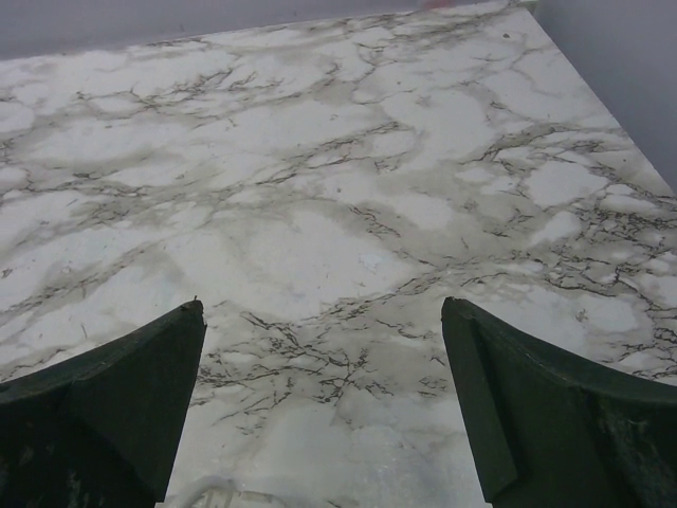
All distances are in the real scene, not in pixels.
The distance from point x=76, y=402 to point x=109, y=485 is 2.4 centimeters.
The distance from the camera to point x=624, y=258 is 25.5 centimeters.
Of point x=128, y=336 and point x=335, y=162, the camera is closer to point x=128, y=336.
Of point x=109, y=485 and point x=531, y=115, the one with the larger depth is point x=531, y=115.
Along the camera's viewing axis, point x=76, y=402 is 7.7 centimeters out.
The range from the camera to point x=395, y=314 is 24.2 centimeters.
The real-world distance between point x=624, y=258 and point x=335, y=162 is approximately 20.5 centimeters.
